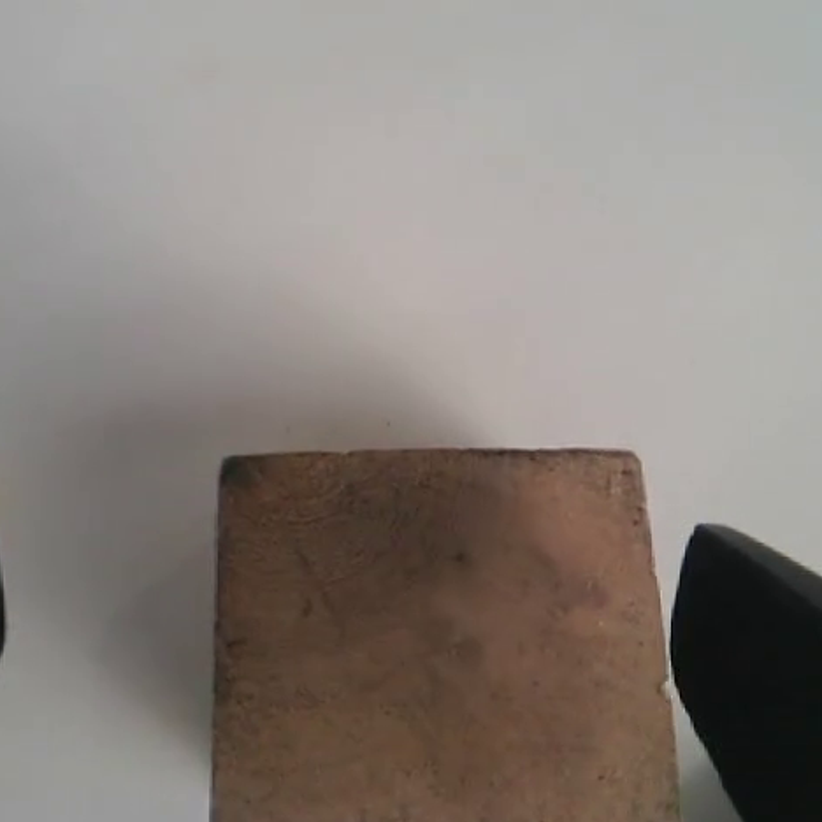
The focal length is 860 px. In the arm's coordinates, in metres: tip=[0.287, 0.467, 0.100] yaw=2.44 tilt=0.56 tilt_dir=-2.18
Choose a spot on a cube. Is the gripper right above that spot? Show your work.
Cube: at (443, 652)
Going straight down, the gripper lands at: (342, 616)
Gap right in the picture ≈ 0.017 m
Gap up in the picture ≈ -0.005 m
Picture right, in the arm's axes = (cos(yaw), sin(yaw)) = (cos(2.44), sin(2.44)) = (-0.764, 0.645)
Picture up, in the arm's axes = (-sin(yaw), cos(yaw)) = (-0.645, -0.764)
Move = gap right · picture right + gap up · picture up = 0.017 · (-0.764, 0.645) + (-0.005) · (-0.645, -0.764) = (-0.010, 0.015) m
Goal = tip + move = (0.287, 0.467) + (-0.010, 0.015) = (0.277, 0.482) m
Length of the move = √((-0.010)² + 0.015²) = 0.018 m
Lined up (within 0.02 m)? 0.018 < 0.02, so yes
